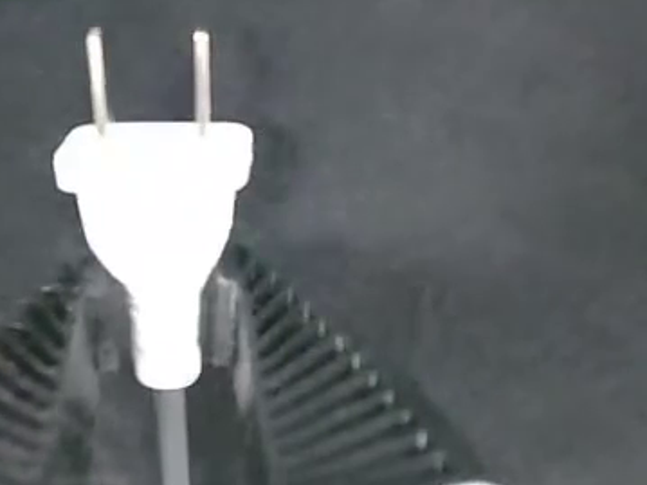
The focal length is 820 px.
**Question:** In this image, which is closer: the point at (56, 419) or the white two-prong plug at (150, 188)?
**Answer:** point at (56, 419)

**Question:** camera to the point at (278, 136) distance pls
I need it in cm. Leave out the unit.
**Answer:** 11.7

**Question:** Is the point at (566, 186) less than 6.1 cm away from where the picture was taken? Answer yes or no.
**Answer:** no

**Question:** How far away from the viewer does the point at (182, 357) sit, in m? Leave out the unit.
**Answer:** 0.114

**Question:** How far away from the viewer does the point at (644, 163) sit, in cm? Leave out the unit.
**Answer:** 12.8

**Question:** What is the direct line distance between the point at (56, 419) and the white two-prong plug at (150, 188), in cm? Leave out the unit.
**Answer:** 3.4

